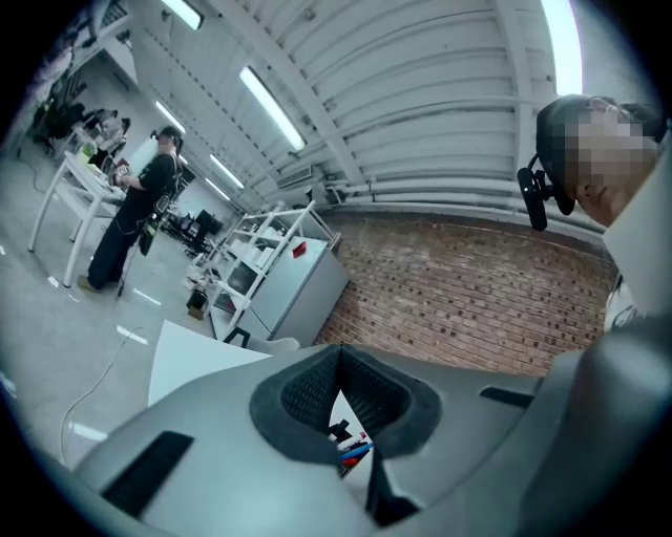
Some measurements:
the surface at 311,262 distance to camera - 1.29 m
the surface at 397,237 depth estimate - 1.77 m
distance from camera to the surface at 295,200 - 3.19 m
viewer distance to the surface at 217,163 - 2.90 m
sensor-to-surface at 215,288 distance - 2.01 m
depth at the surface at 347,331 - 1.47 m
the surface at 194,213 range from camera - 3.32 m
